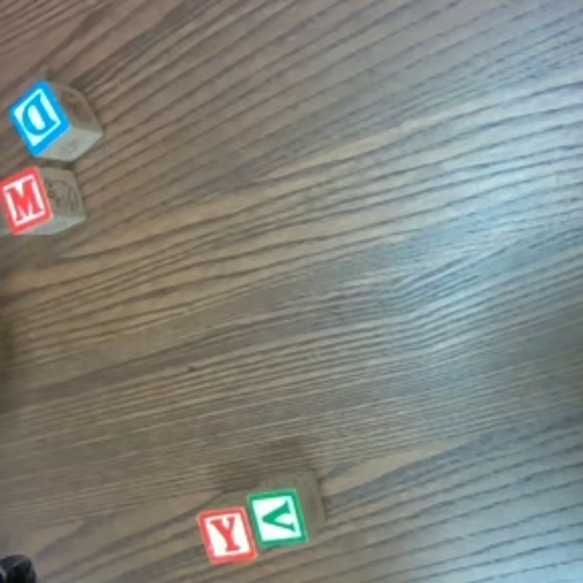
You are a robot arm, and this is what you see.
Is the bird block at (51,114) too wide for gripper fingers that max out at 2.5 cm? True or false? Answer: True
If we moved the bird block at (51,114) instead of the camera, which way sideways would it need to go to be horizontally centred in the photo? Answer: Right
